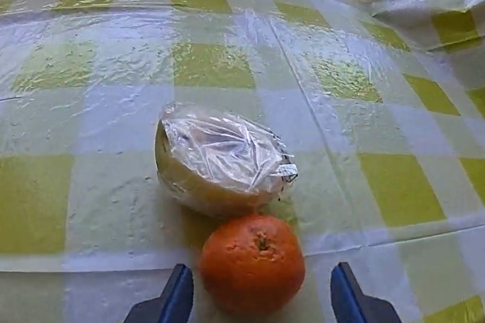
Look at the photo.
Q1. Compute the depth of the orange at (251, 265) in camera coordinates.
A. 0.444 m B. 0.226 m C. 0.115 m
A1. C

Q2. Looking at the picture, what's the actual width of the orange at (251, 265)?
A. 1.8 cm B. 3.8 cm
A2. B

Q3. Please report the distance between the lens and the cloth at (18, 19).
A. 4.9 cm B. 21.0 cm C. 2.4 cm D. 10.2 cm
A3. B

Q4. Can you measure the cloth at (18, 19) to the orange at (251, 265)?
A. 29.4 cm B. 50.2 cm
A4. A

